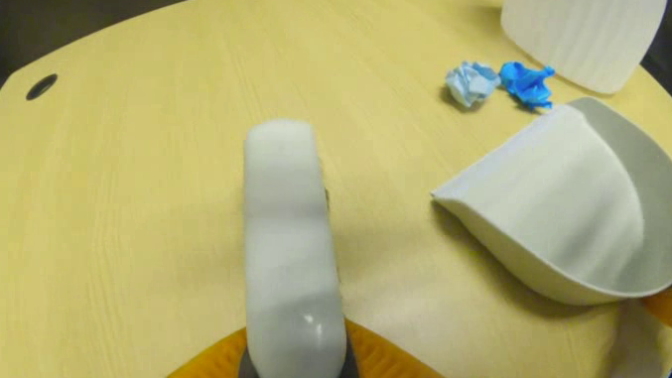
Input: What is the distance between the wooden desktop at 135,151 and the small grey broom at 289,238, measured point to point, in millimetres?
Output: 174
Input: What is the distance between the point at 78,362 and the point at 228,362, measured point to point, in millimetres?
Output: 134
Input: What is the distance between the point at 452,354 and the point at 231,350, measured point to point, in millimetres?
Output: 116
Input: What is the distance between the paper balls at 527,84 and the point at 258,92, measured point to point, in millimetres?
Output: 246
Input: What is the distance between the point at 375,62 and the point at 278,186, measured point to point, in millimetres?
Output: 206
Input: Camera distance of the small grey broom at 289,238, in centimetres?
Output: 12.1
